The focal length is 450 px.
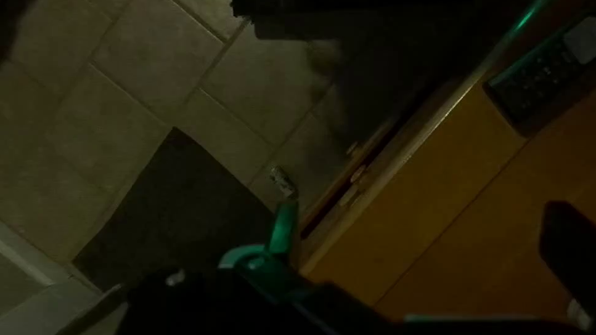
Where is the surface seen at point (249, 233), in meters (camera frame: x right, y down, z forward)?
(-0.147, 0.201, 1.407)

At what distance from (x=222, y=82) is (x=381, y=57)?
0.48 meters

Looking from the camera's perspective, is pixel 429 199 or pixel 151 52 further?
pixel 151 52

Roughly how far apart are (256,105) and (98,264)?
72.9cm

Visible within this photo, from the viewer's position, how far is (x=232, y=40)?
1.35m

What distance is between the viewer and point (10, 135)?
1526mm

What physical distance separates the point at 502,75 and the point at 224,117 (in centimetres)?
105.5

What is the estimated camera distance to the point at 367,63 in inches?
50.19

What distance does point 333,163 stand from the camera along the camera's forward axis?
4.392 ft

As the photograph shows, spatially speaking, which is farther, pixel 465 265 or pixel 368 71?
pixel 368 71

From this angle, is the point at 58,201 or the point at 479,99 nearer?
the point at 479,99

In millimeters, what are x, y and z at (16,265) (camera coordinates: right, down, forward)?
(-860, 300, 1476)

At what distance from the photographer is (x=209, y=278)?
0.12 meters

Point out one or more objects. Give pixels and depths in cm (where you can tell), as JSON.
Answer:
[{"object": "drawer knobs", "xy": [359, 173]}, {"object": "dark remote", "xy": [583, 42], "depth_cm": 39.9}]

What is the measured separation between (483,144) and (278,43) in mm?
969

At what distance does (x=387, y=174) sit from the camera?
47.8 centimetres

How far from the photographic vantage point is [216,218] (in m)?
1.42

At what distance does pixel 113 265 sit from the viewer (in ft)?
4.95
